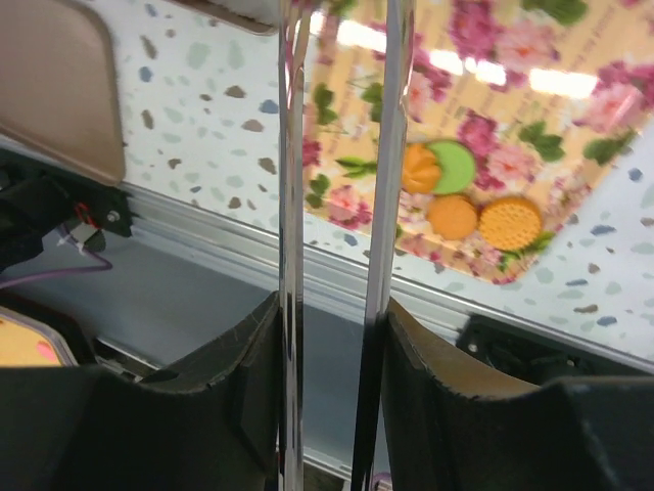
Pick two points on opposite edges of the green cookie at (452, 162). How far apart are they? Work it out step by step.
True size: about 4.1 cm
Endpoints: (448, 140), (457, 191)
Apparent size = sqrt((457 - 448)^2 + (191 - 140)^2) = 52 px
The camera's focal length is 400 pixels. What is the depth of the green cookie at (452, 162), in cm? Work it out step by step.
Distance from the camera = focal length * true size / apparent size = 400 * 4.1 / 52 = 31.5 cm
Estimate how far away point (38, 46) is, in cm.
36.9
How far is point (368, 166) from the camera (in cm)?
33.6
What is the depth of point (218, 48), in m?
0.316
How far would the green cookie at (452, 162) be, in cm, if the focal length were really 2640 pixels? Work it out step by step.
Distance from the camera = focal length * true size / apparent size = 2640 * 4.1 / 52 = 208.2 cm
